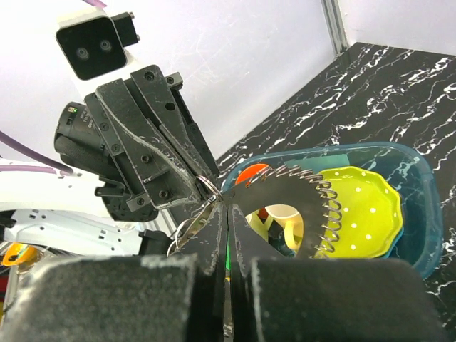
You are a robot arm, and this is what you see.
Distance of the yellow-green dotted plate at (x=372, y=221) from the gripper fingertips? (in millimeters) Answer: 386
